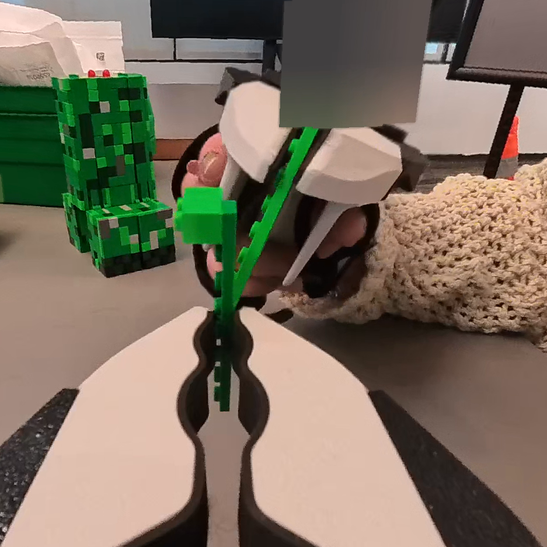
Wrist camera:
What distance is there between the green studded plate at x=223, y=332 and the green block at x=200, y=213?
Approx. 34 mm.

what is distance of the green studded plate at x=223, y=332 to the camera
Approx. 128 mm.

Of pixel x=344, y=172 and the green block at x=200, y=213, which one is farther from the camera?
Pixel x=344, y=172.

Taking depth into account, what's the distance between pixel x=526, y=53 and pixel x=88, y=188?
Approx. 922 mm.

So how far away from us is pixel x=343, y=414 in this picture?
Approx. 89 mm.

Which is closer: pixel x=526, y=53, pixel x=509, y=442?
Pixel x=509, y=442.

